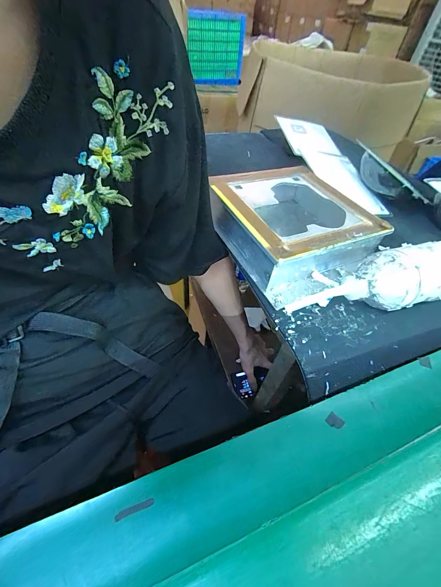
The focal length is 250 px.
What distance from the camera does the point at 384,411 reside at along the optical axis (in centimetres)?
22.6

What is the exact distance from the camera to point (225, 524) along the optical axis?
0.173 metres

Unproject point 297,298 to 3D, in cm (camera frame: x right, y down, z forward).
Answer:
(10.1, 0.6, 33.2)

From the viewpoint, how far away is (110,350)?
0.357 meters

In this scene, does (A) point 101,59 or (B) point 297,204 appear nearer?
(A) point 101,59

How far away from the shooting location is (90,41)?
170 millimetres

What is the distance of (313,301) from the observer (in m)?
0.330

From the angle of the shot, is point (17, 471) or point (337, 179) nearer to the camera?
point (17, 471)

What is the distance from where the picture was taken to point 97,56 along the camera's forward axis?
177 millimetres

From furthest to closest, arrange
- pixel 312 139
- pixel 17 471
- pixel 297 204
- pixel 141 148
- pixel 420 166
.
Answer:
pixel 420 166 → pixel 312 139 → pixel 297 204 → pixel 17 471 → pixel 141 148

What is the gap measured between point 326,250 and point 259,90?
78.6 centimetres

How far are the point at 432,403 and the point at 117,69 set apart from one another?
0.386 metres

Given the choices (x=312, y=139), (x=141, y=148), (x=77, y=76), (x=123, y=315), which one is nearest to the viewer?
(x=77, y=76)

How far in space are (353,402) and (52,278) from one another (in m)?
0.335

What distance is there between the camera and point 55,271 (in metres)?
0.280

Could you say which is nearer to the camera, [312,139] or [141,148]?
[141,148]

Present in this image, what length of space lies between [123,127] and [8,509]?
0.381m

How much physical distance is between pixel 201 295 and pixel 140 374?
0.472m

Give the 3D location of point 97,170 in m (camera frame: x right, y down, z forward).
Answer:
(-0.109, -0.109, 0.225)

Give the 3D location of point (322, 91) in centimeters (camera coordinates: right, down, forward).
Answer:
(30.1, -60.0, 75.5)

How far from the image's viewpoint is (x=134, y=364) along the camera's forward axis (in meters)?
0.373

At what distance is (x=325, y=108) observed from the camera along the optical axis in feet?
2.510

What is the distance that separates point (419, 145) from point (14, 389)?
226.1 cm
